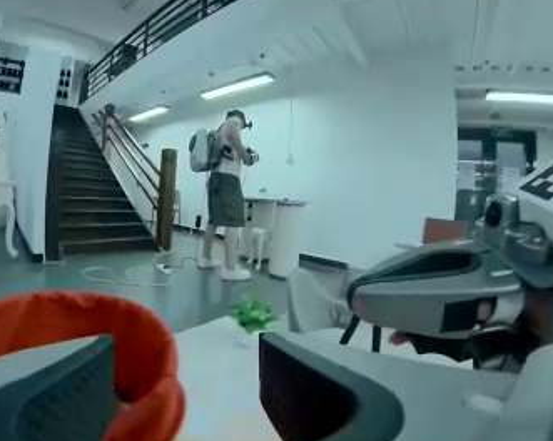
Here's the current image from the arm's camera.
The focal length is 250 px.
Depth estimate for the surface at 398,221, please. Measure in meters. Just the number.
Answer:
2.896
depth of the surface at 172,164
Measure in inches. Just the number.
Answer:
108.6
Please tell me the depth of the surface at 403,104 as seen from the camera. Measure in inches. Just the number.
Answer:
109.1
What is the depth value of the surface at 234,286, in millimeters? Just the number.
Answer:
2228
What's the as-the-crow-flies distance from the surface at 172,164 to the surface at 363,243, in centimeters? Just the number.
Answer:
242.1
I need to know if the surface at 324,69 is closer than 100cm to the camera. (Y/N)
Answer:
N
